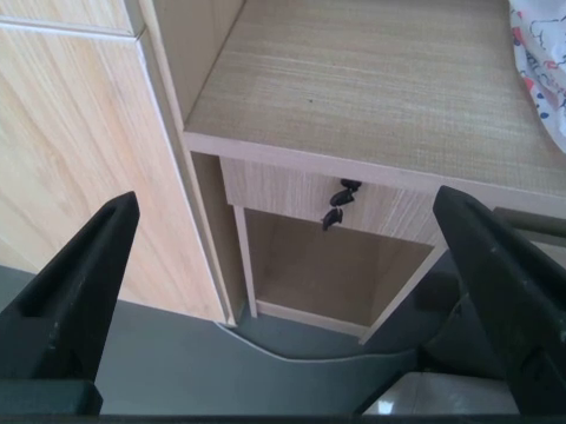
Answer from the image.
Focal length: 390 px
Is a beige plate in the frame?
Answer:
no
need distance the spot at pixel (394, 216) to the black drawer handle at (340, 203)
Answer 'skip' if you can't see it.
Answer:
8.7 cm
